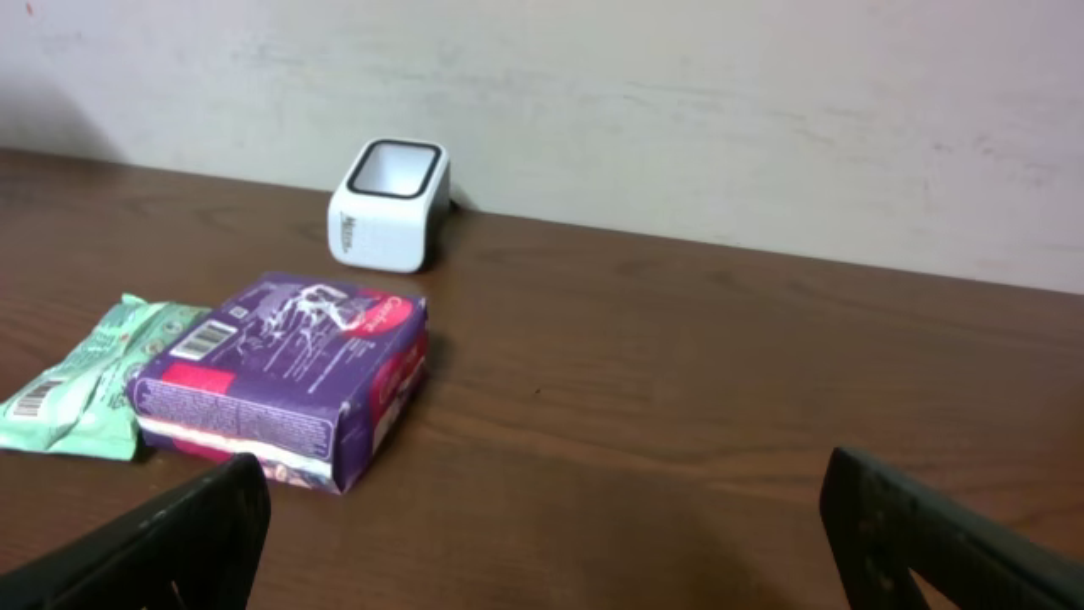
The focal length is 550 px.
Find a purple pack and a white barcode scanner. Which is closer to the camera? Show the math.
Purple pack: pixel (283, 382), depth ≈ 26.9 cm
White barcode scanner: pixel (390, 200), depth ≈ 46.0 cm
Compare the depths: 26.9 < 46.0
Closer to the camera: purple pack
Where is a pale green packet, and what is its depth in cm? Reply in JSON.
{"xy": [70, 414], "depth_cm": 28.1}
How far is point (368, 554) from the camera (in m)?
0.256
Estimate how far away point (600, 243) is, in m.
0.562
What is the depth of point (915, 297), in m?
0.503
